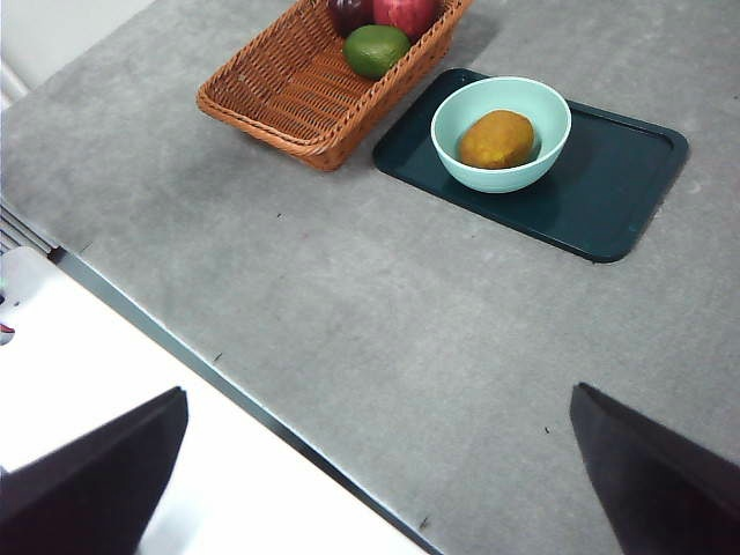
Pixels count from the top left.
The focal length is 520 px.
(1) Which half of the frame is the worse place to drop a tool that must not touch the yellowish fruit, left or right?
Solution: right
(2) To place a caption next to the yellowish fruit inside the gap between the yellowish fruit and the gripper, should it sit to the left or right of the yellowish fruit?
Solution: left
